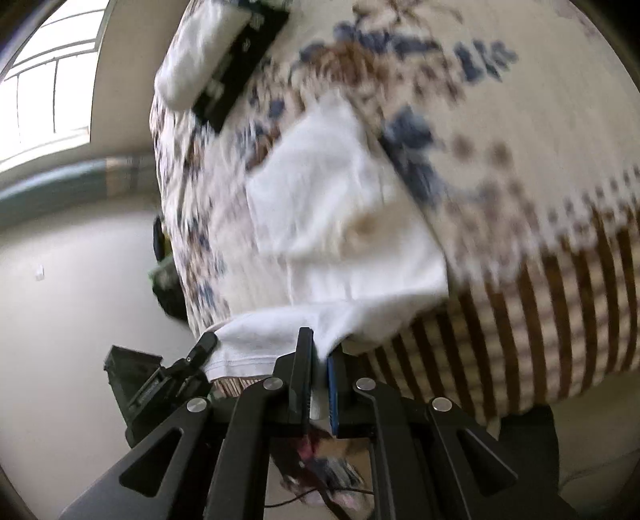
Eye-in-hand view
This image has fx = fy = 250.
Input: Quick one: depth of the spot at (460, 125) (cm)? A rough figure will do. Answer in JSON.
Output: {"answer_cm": 18}
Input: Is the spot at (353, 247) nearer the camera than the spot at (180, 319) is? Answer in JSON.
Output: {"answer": true}
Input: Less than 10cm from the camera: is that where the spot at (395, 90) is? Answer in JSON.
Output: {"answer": false}
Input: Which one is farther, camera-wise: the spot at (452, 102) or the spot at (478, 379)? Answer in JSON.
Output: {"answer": "spot at (478, 379)"}
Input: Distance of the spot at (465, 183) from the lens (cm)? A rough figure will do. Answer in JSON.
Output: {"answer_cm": 19}
